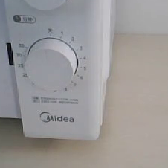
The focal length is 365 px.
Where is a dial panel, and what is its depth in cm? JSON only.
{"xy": [52, 61], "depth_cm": 32.5}
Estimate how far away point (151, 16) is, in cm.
67.1
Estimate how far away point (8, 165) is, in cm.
39.0
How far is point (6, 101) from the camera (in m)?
0.41
